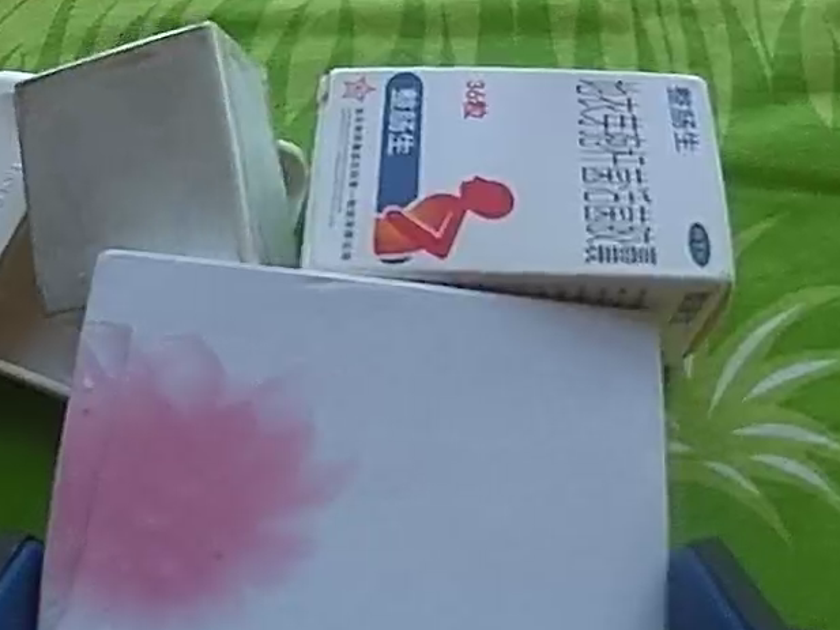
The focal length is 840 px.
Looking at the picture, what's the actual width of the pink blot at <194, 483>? Approx. 38mm
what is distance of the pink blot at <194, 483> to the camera Approx. 110mm
